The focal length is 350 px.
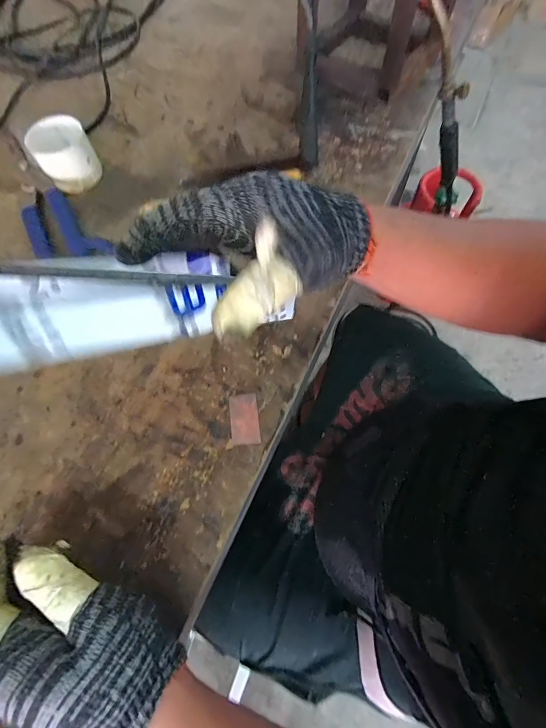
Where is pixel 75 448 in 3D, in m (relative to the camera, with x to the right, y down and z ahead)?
(-0.178, 0.076, 0.316)

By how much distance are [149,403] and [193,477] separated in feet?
0.266

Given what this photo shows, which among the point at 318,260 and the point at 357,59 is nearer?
the point at 318,260

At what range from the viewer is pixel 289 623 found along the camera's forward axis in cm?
38.7

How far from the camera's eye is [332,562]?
381mm

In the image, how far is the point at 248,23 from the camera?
0.573 meters

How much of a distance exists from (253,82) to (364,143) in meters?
0.204

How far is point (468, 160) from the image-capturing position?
1459 millimetres

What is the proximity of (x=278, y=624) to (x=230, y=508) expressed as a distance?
200mm

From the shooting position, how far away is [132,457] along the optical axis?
0.312 metres

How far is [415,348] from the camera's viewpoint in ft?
1.719

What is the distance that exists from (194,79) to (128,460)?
55.3 centimetres

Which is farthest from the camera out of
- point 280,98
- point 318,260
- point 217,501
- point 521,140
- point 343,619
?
point 521,140

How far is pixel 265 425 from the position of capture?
319 millimetres

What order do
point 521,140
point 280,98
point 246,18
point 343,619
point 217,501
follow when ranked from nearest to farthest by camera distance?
point 217,501, point 343,619, point 280,98, point 246,18, point 521,140

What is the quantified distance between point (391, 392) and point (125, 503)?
37.1 cm

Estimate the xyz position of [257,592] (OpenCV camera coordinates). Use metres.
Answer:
(-0.017, 0.261, 0.402)

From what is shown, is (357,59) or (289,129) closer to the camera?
(289,129)

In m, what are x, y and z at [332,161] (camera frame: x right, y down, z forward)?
(0.074, -0.254, 0.440)

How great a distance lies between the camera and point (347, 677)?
0.367 m

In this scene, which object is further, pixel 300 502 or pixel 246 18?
pixel 246 18

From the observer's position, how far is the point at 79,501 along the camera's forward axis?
0.297m

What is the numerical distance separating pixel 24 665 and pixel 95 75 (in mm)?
694
